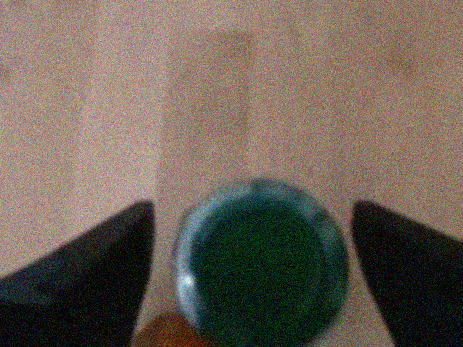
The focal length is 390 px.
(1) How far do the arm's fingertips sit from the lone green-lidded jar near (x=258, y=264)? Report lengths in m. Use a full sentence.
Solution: The Euclidean distance from the gripper fingertips to the lone green-lidded jar near (x=258, y=264) is 0.017 m.
